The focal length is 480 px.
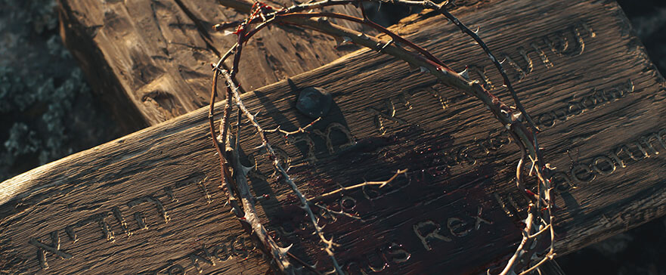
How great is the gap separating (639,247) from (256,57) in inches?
96.5

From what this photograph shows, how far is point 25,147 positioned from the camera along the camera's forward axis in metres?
3.09

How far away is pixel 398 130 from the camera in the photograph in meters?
2.17

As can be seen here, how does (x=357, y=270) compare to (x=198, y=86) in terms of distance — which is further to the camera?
(x=198, y=86)

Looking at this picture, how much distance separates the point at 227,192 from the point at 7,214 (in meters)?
1.01

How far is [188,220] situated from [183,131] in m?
0.40

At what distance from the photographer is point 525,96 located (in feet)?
7.31

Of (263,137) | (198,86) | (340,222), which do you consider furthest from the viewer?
(198,86)

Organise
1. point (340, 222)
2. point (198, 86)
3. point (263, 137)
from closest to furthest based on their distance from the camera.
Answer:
point (263, 137)
point (340, 222)
point (198, 86)

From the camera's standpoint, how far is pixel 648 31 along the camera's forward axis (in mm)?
3086

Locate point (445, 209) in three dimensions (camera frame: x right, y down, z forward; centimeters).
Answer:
(49, 32, 208)

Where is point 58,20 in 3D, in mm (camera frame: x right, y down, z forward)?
(-1899, -808, 3295)

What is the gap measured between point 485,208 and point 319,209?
73 centimetres

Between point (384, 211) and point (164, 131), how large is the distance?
1.04 m

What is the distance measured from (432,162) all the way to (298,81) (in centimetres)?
72

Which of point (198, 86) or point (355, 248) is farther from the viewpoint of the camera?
point (198, 86)

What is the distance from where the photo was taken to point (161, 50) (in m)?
2.48

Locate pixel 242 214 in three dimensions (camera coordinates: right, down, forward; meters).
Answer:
(-0.35, 0.30, 1.84)

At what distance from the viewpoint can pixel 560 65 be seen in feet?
7.45

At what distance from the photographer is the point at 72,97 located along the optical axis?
3.21 metres

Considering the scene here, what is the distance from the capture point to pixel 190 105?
239 cm

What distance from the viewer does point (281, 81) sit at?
2.21 meters

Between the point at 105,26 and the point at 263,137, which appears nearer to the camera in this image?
the point at 263,137
